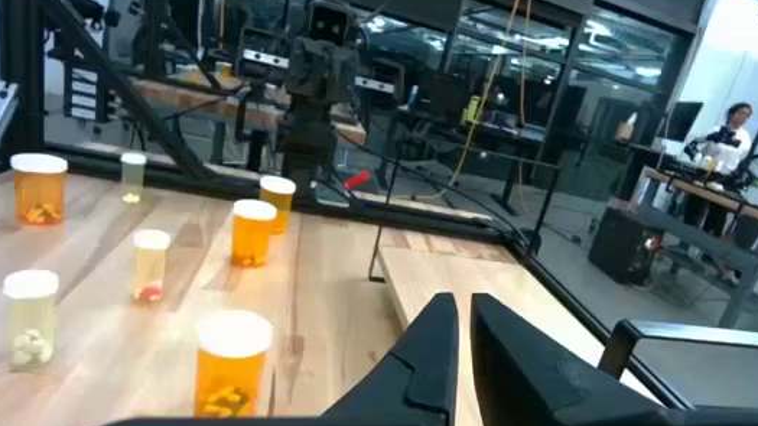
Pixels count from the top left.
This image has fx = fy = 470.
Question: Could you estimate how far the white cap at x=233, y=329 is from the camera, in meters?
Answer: It's about 0.296 meters away.

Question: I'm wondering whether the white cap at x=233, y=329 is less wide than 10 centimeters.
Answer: Yes.

